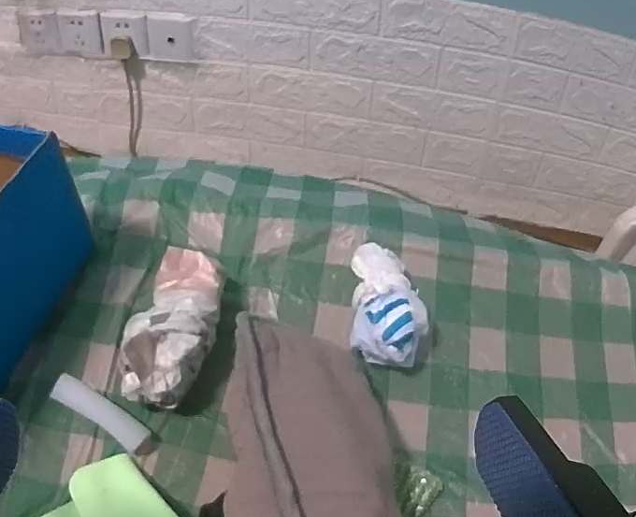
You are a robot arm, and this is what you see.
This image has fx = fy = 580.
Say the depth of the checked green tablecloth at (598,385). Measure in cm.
42 cm
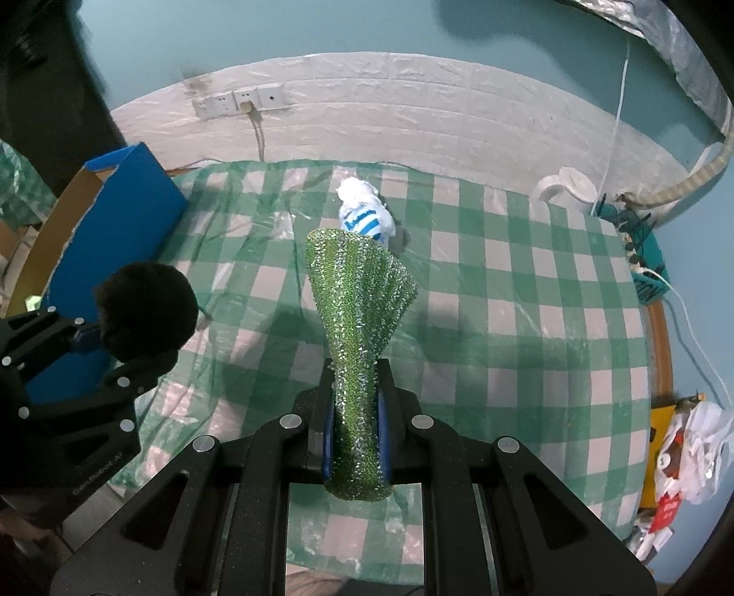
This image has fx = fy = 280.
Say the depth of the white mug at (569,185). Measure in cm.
49 cm
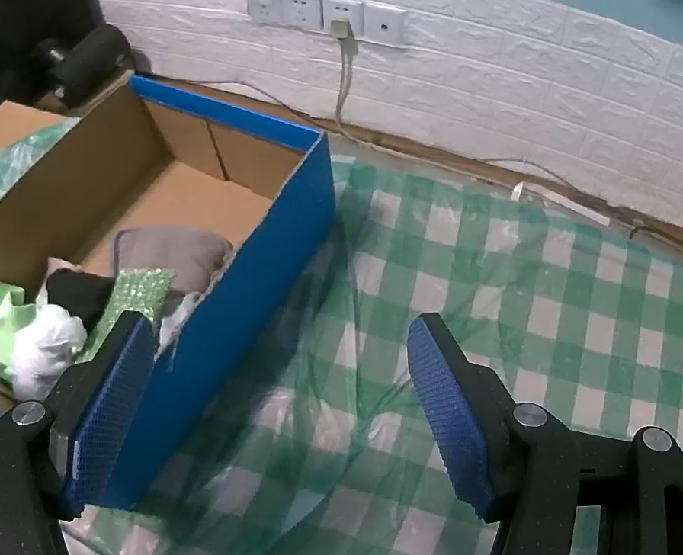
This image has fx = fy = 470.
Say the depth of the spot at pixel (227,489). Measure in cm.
31 cm
